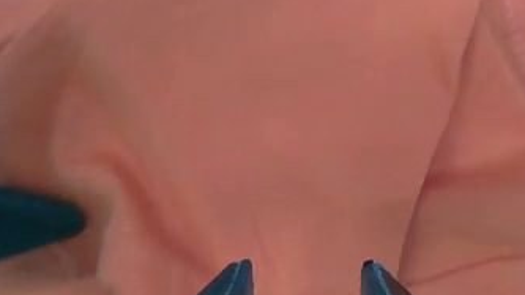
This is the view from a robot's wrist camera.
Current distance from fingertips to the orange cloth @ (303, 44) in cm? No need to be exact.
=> My estimate: 8 cm.
